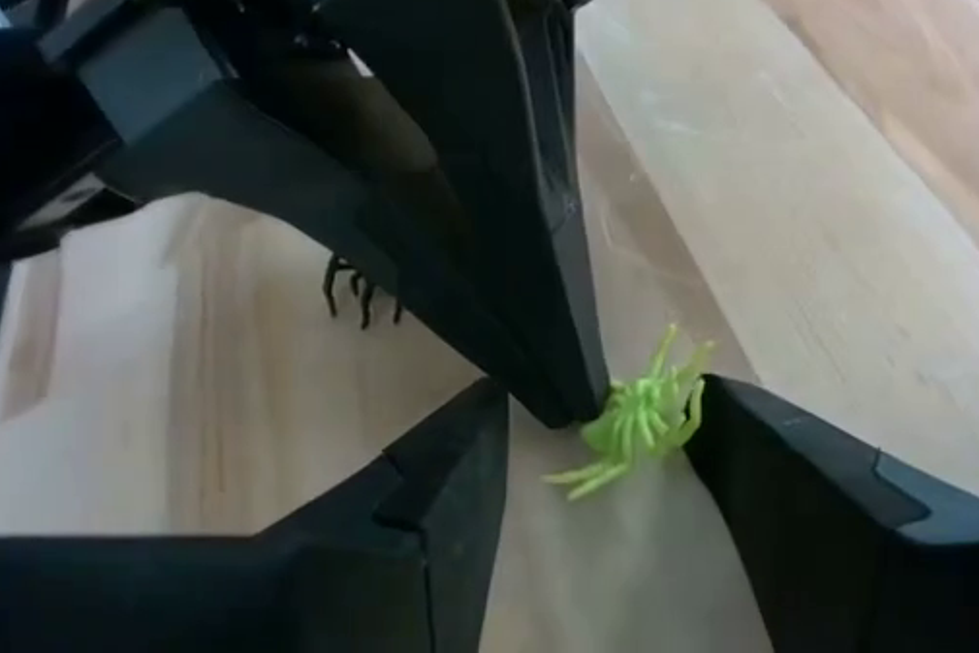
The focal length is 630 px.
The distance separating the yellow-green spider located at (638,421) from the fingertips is 10 millimeters.
